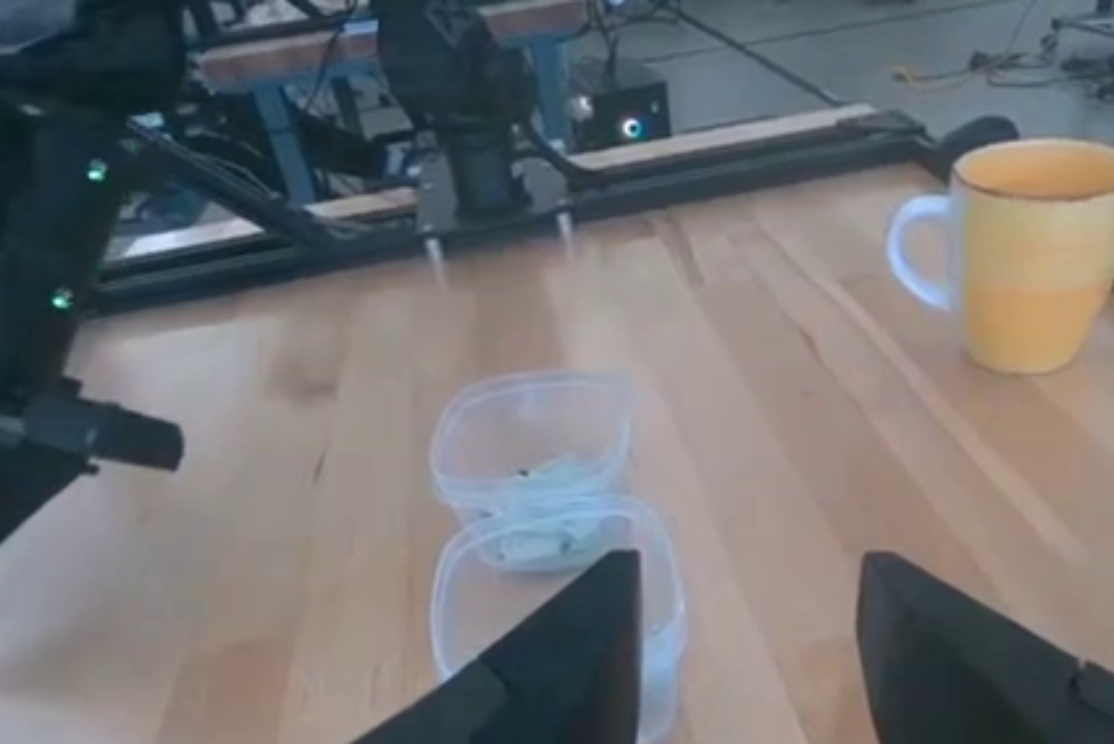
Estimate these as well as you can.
Question: How much is the width of the orange cup at 1031,214 (centimeters)?
Answer: 11.2 cm

Question: Range to the orange cup at 1031,214 (centimeters)?
Answer: 40.5 cm

